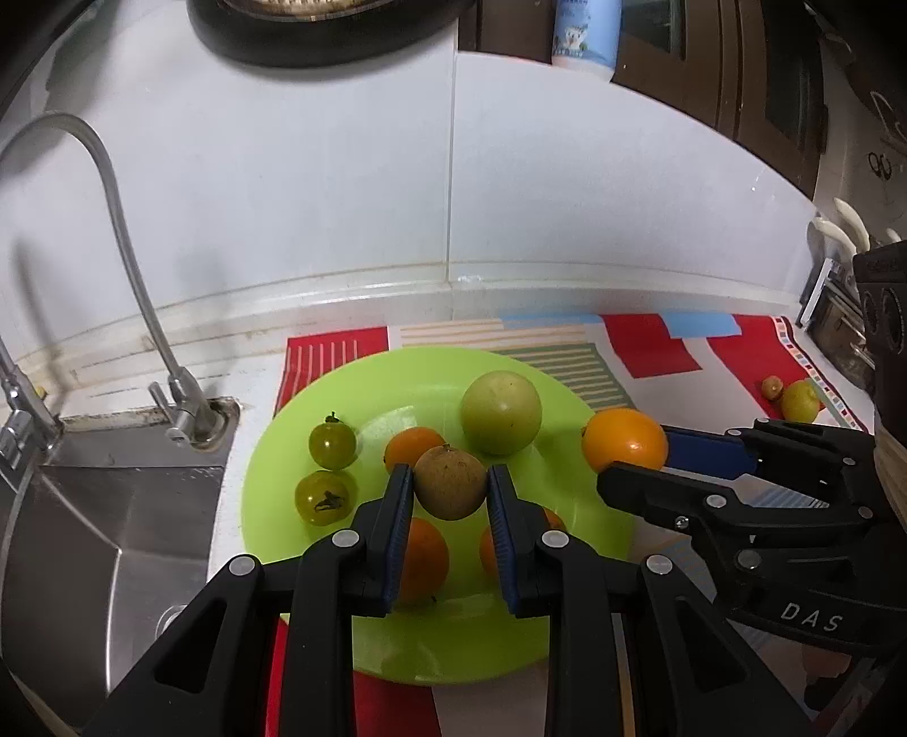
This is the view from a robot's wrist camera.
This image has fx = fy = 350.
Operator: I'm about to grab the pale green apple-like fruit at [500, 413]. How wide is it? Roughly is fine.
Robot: Around 5 cm across.
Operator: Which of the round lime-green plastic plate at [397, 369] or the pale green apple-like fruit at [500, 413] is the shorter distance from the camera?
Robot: It's the pale green apple-like fruit.
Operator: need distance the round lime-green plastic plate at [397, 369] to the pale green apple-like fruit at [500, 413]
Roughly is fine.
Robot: Best guess: 9 cm.
